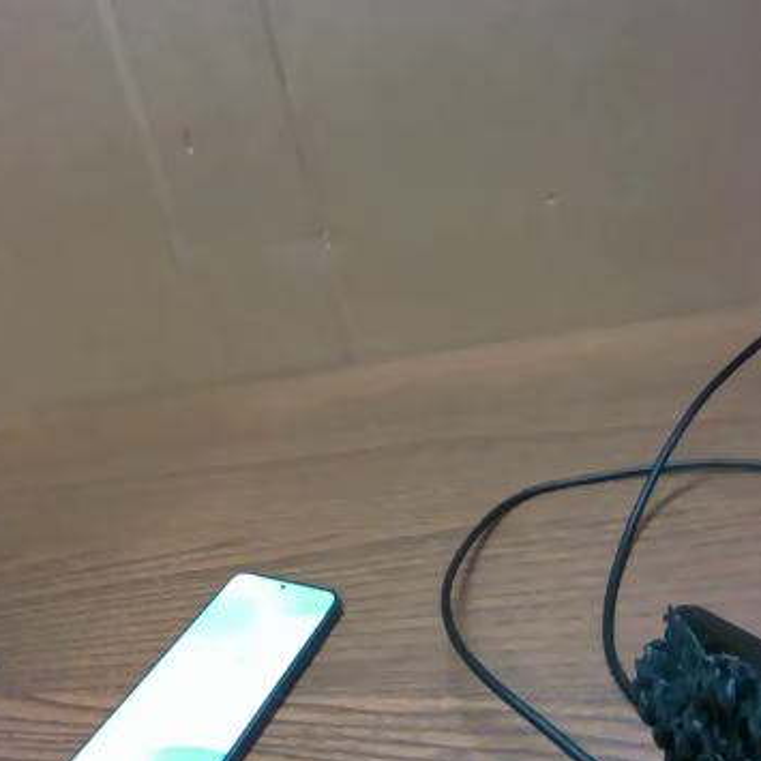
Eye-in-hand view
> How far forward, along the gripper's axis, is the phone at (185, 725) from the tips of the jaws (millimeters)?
150 millimeters
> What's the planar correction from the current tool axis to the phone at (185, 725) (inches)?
2.5 inches left, 8.0 inches down
